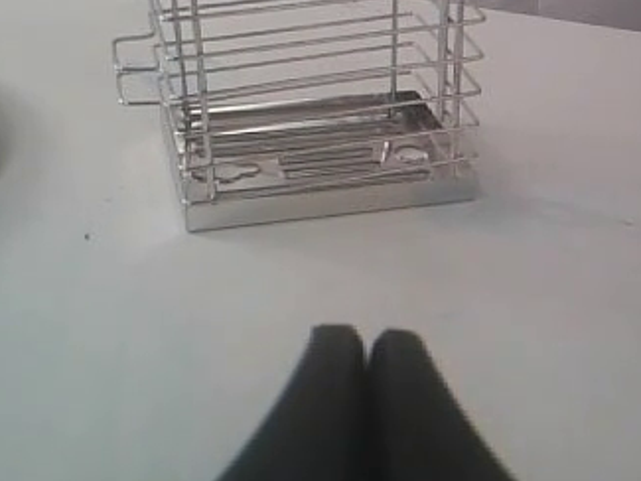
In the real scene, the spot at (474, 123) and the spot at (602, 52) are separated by 6.4 inches, point to point.
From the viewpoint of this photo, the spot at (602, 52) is 25.5 inches away.
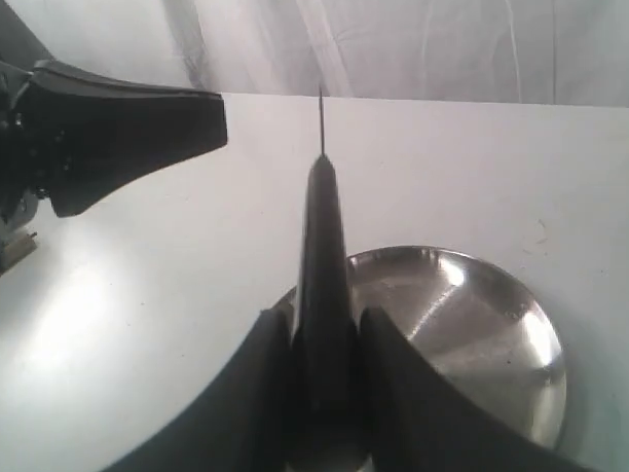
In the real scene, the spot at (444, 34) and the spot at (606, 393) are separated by 21.4 inches, point to point.
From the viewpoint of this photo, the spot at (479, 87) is 29.2 inches away.
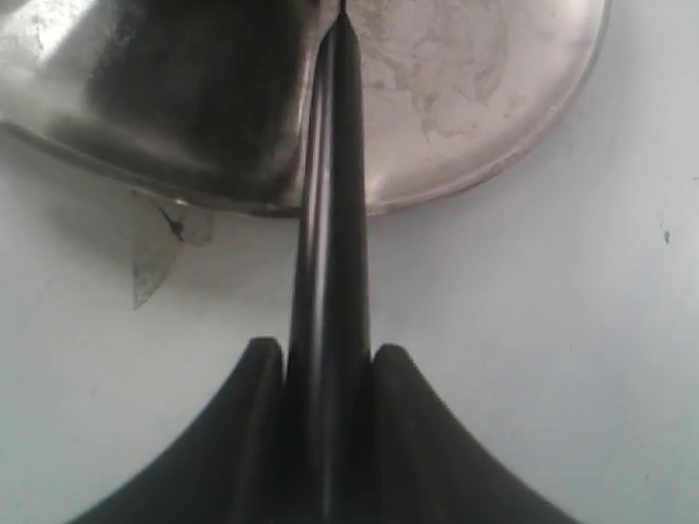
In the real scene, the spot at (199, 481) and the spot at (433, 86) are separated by 6.4 inches, point to point.
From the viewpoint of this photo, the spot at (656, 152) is 9.1 inches away.
